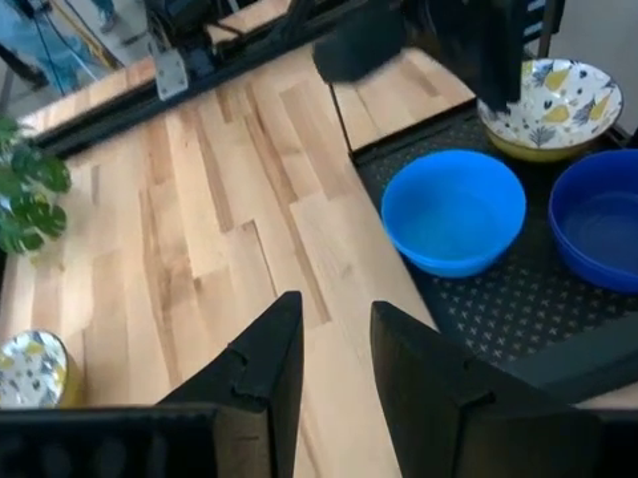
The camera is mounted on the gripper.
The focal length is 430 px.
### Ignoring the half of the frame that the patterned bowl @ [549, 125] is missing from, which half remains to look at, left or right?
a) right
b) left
a)

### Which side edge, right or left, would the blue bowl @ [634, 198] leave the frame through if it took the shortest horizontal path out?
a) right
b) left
a)

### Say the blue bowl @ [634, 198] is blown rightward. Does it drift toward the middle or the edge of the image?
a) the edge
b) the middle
a)

